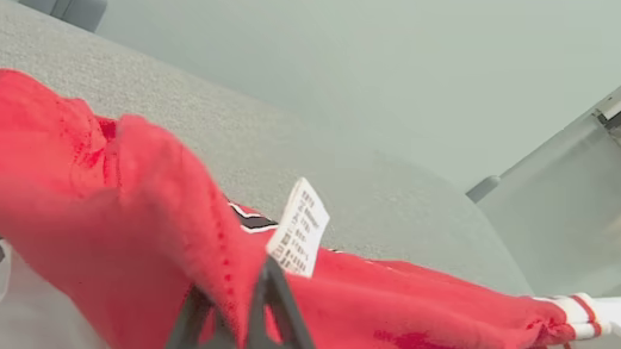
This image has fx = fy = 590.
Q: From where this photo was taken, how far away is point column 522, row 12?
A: 39.9in
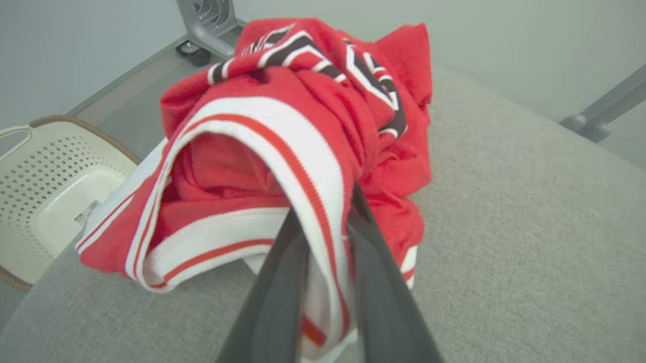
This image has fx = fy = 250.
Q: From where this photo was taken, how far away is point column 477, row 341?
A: 6.4in
